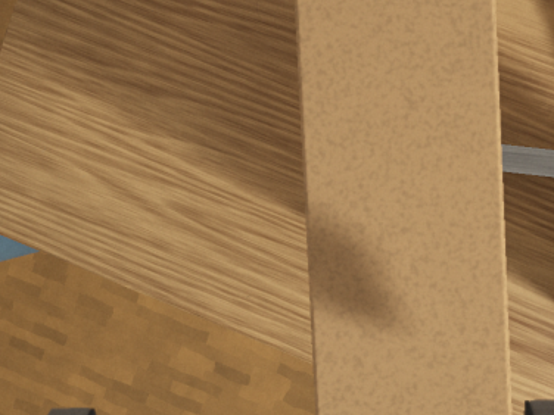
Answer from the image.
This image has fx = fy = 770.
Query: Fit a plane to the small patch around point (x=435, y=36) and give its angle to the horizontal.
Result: ~0°
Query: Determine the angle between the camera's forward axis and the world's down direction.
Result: ~11°
